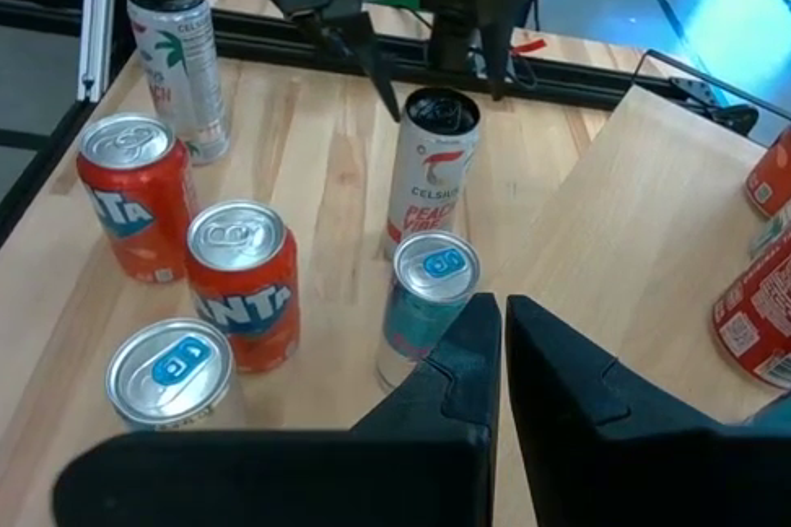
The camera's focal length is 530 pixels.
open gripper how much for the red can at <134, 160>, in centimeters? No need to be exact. 6 centimeters.
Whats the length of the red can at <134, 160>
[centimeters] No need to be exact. 12 centimeters.
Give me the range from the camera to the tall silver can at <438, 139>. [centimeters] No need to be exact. 36 centimeters.
